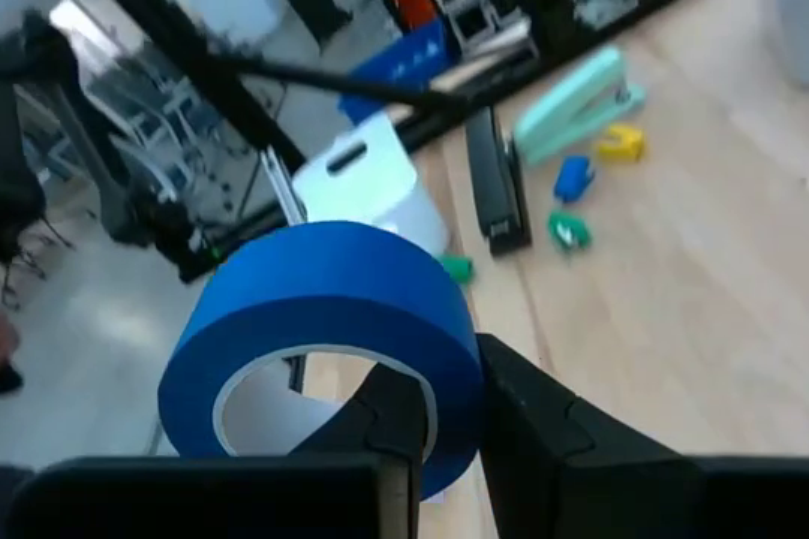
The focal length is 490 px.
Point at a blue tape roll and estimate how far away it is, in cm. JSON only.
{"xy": [330, 286], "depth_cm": 7.8}
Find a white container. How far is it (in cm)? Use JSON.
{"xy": [357, 184], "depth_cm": 53.8}
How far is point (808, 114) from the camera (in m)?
0.34
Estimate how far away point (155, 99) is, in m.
3.66
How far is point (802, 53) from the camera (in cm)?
33.5
